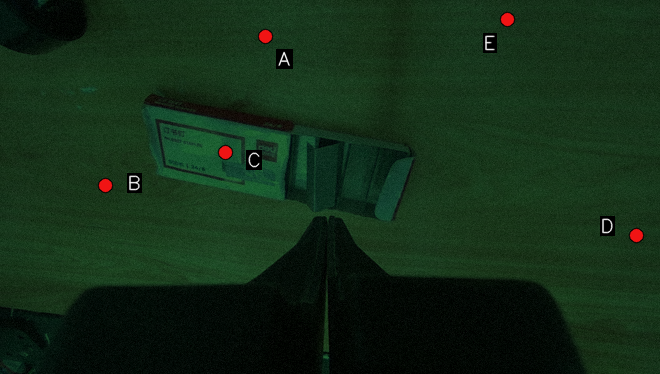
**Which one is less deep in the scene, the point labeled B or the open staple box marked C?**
The open staple box marked C.

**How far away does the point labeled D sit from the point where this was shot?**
6.3 in.

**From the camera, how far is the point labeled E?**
4.6 in.

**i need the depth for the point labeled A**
5.3 in.

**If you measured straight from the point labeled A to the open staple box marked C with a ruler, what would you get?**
2.1 in.

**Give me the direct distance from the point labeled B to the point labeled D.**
11.2 in.

